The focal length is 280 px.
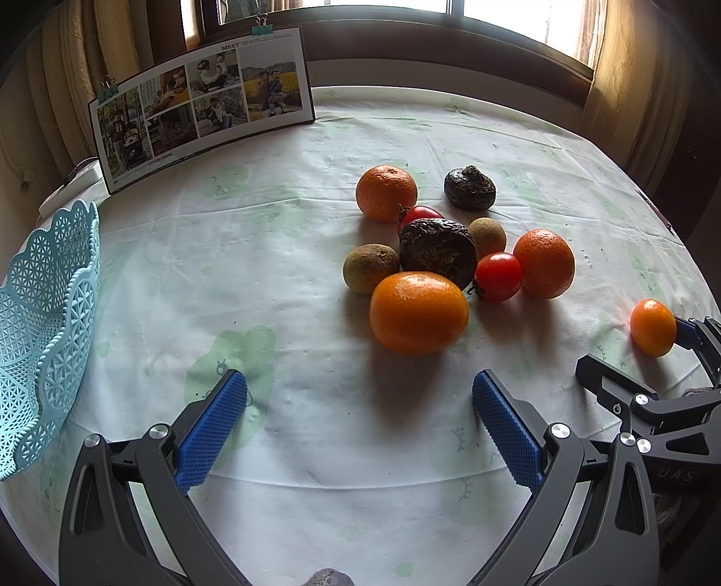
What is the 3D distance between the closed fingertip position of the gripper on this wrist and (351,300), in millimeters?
33

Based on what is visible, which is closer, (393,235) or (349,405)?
(349,405)

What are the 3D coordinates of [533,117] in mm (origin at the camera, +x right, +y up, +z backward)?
(322, 327, -354)

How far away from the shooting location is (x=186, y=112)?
22.8 cm

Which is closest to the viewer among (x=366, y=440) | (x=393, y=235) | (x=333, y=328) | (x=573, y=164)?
(x=366, y=440)

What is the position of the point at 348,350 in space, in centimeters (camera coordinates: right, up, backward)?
(-0.4, -2.4, -12.1)

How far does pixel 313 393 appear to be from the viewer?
0.110 metres

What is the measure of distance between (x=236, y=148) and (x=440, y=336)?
29.4 cm

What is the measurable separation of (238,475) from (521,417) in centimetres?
10.8

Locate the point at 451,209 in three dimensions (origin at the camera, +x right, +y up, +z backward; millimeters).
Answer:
(68, 62, -185)

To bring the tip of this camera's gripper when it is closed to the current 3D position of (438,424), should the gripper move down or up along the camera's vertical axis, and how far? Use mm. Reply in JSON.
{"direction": "down", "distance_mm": 18}

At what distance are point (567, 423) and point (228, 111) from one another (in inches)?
16.21

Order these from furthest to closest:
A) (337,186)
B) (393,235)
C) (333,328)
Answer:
(337,186) > (393,235) > (333,328)

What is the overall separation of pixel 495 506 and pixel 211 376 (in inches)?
5.40

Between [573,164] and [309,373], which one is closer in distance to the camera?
[309,373]

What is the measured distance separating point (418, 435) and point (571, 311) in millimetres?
119

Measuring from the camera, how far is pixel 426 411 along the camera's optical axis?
0.106 metres

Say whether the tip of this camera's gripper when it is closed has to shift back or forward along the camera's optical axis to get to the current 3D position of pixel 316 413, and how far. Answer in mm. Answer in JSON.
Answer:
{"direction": "back", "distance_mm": 26}

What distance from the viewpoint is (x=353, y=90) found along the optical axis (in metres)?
0.336

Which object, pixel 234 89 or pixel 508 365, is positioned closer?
pixel 508 365

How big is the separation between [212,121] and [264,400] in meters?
0.320

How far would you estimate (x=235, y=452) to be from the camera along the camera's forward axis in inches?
3.67

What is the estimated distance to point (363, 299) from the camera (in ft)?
0.452

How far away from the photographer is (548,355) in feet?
0.384

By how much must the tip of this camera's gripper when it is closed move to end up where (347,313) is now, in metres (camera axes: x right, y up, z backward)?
(-0.005, 0.026, -0.002)

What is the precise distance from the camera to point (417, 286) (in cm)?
10.4

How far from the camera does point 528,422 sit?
0.070m
